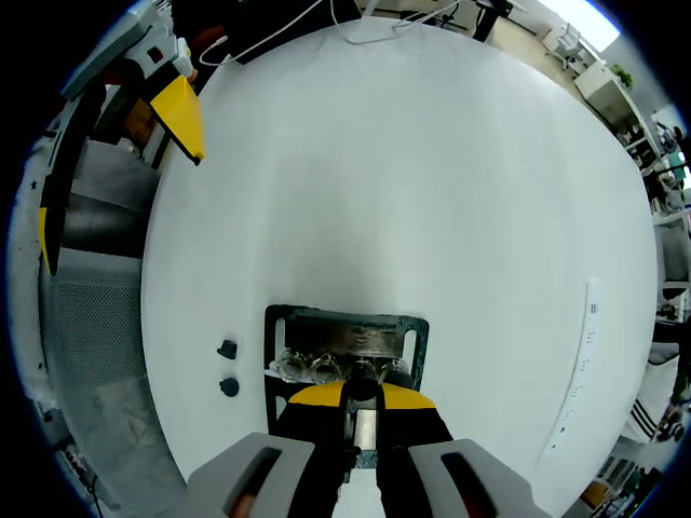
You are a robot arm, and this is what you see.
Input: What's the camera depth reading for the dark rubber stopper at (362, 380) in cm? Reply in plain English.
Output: Close to 11.8 cm.
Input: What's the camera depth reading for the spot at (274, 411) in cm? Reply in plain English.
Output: Roughly 17.7 cm.
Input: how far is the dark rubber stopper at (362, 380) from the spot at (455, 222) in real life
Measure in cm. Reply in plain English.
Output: Looks like 15.5 cm.
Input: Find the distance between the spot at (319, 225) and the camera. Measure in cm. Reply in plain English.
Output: Roughly 18.8 cm from the viewpoint.
